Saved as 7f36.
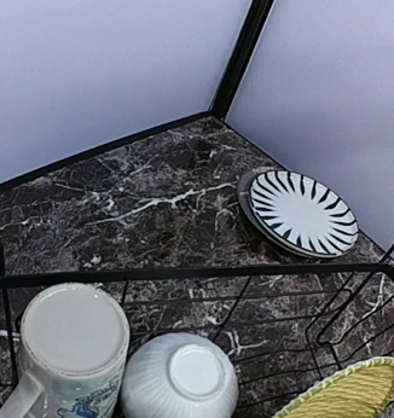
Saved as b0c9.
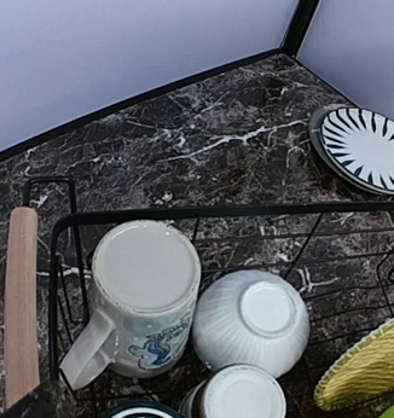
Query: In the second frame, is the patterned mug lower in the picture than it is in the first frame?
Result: no
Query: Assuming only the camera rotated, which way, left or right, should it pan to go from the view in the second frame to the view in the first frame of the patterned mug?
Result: right
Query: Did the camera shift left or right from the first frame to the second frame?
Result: left
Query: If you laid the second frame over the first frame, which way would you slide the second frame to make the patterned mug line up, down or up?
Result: down
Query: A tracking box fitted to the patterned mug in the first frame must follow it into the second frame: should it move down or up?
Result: up
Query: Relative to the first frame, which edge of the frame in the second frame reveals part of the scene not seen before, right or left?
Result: left
